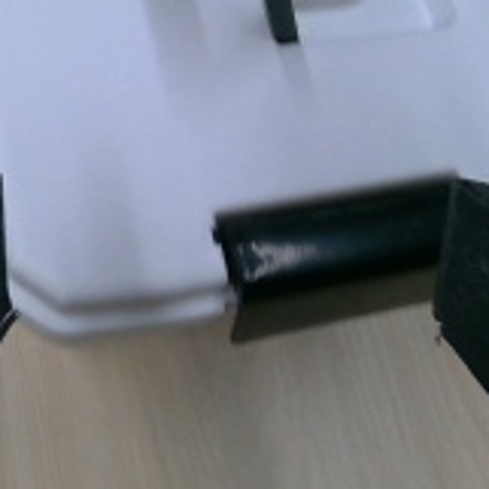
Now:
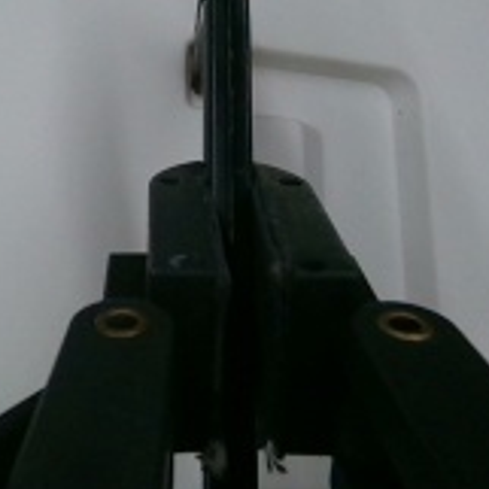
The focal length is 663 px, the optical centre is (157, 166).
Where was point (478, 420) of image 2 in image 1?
on the gripper
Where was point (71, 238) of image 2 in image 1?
out of view
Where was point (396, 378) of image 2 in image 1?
on the gripper
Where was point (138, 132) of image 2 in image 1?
out of view
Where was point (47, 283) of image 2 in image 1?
out of view
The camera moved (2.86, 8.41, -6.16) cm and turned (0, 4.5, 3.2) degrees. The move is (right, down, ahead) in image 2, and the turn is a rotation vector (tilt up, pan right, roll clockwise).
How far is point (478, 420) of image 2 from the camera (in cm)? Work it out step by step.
In image 1: it moves with the camera, so can't triangulate
Estimated depth ~ 5.5 cm
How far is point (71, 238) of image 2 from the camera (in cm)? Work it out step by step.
In image 1: out of view, so can't triangulate
Estimated depth ~ 11.1 cm
